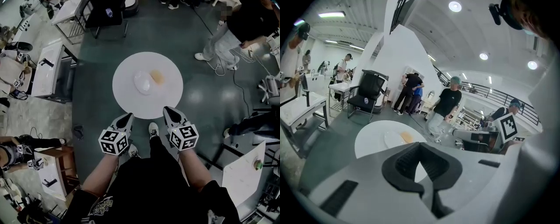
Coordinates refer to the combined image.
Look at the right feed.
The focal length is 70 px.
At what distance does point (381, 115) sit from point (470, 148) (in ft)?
6.635

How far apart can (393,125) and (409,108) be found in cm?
214.5

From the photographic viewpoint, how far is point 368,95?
4.003 feet

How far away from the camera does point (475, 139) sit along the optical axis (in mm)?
133

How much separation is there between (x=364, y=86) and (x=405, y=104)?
1359 millimetres

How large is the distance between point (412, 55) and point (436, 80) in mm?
1872

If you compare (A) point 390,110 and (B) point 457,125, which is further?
(B) point 457,125

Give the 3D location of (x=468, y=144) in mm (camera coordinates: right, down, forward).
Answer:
(140, 95, 148)

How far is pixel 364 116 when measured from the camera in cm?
131.9

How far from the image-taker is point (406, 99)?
2.213m

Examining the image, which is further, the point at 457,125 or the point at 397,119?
the point at 457,125

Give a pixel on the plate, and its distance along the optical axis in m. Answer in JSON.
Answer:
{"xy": [394, 139], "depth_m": 0.410}

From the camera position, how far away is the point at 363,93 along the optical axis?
1155mm

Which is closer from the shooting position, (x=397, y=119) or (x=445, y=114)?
(x=445, y=114)

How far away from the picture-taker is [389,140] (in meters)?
0.381

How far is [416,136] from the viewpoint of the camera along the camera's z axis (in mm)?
549

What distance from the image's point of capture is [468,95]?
3.974m

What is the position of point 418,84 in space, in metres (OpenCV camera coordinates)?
(-0.020, -0.880, 2.151)
